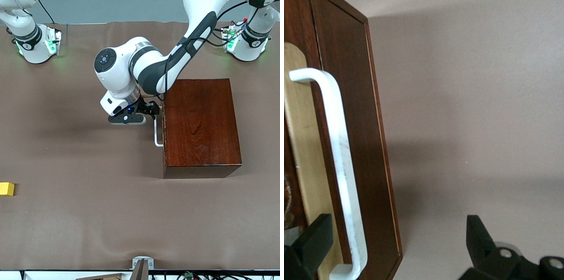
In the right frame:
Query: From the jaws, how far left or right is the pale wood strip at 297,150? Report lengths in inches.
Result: Measured left/right from the fingertips, the pale wood strip at 297,150 sits 2.9 in left.
